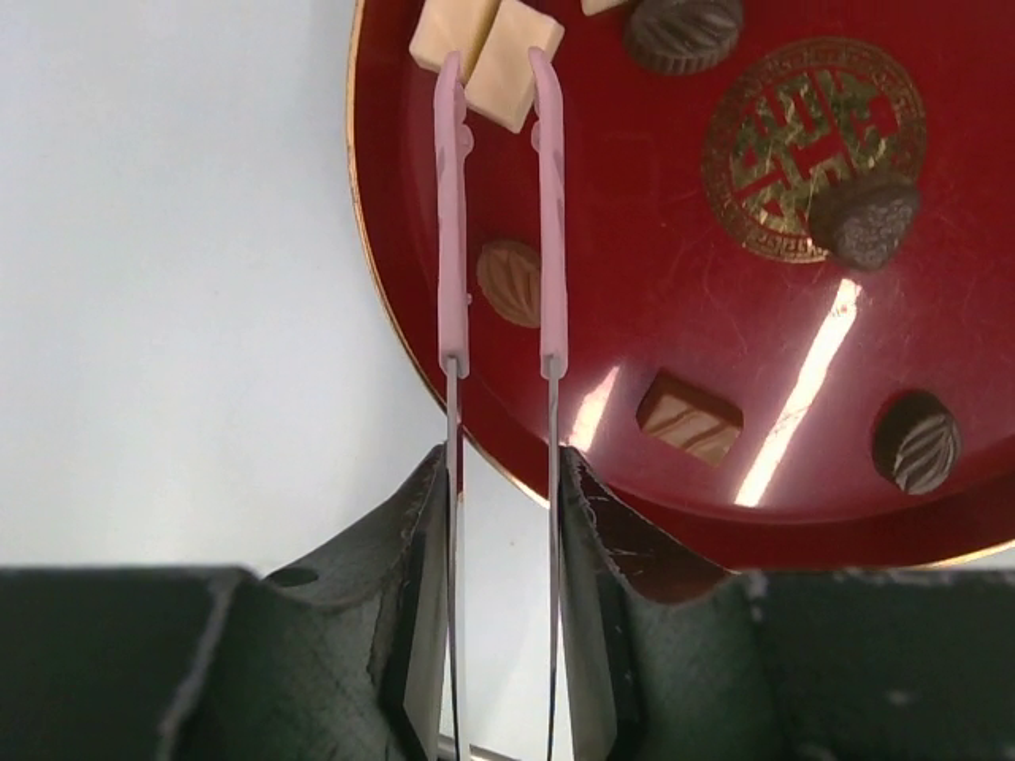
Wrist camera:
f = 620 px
gripper aperture needed for the chocolate? Answer in a sentence.
It's about 0.9 in across.
What is the maximum extent of the chocolate? Tell me briefly.
Estimated 1.4 in.
